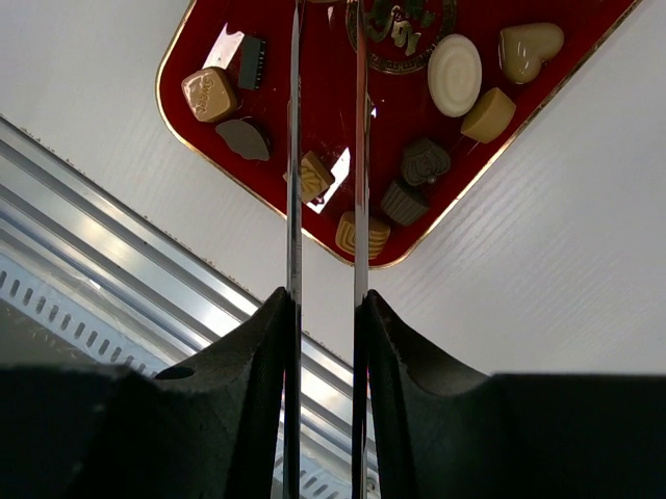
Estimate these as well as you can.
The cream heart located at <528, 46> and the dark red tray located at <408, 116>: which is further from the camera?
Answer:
The dark red tray sits farther back.
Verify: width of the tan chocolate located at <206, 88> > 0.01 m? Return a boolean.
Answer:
True
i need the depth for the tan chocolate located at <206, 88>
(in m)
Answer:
The camera is 0.219 m from the tan chocolate located at <206, 88>.
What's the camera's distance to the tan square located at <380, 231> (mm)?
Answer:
Around 221 mm.
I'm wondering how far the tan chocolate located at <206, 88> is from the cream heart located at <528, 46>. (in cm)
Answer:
About 16.3 cm apart.
